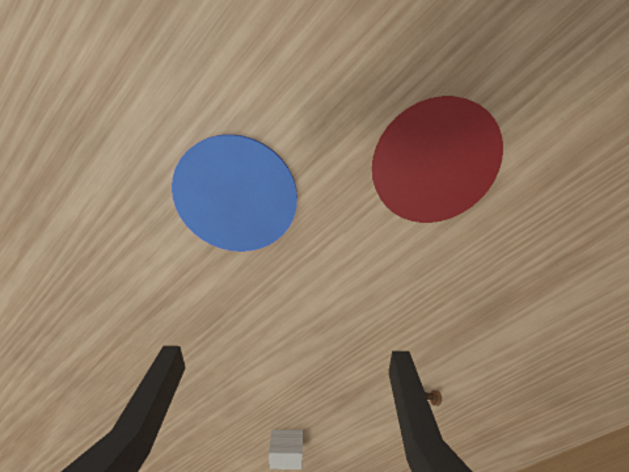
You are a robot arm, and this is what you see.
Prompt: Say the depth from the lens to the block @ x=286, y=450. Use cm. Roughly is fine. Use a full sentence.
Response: The depth of the block @ x=286, y=450 is 37 cm.

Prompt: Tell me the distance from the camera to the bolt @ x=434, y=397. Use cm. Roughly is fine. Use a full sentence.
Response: The bolt @ x=434, y=397 is at a depth of 35 cm.

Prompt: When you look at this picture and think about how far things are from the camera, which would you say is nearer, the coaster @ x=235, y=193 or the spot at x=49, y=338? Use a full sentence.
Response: Weighing the coaster @ x=235, y=193 against the spot at x=49, y=338 for camera distance, the nearer is the coaster @ x=235, y=193.

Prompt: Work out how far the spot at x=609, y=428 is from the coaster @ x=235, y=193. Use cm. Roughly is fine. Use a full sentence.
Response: The Euclidean distance from the spot at x=609, y=428 to the coaster @ x=235, y=193 measures 50 cm.

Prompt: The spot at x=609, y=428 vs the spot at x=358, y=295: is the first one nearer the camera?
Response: no

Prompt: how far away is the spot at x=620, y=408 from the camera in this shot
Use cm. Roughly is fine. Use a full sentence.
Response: The depth of the spot at x=620, y=408 is 38 cm.

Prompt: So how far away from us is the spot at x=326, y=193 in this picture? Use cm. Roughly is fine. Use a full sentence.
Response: The camera is separated from the spot at x=326, y=193 by 25 cm.

